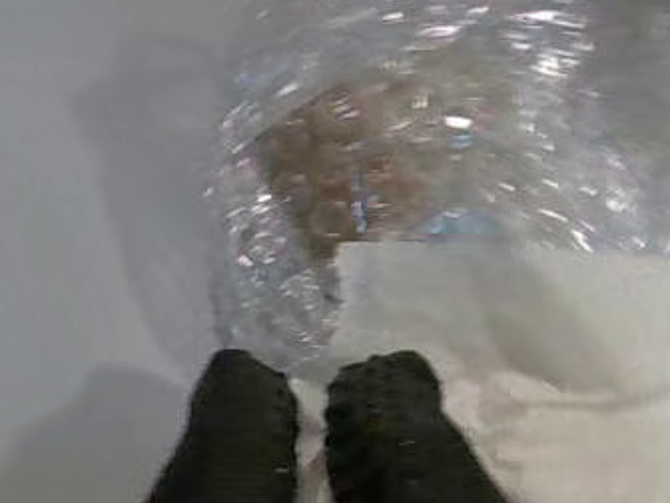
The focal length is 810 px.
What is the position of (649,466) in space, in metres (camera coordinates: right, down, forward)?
(0.042, 0.029, 0.111)

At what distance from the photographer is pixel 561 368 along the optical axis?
0.383 ft

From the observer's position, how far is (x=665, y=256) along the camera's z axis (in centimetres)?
14.2

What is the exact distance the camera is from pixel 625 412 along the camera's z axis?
0.114 m

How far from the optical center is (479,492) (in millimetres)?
71

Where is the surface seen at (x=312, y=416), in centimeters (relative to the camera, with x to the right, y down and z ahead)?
(-0.3, 2.0, 9.9)

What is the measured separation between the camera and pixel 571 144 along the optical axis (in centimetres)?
14.8

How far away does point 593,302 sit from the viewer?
121 mm

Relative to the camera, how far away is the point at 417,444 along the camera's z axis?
73 millimetres

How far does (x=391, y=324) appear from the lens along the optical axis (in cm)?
11.8

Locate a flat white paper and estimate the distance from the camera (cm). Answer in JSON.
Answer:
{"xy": [613, 430], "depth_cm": 11.3}
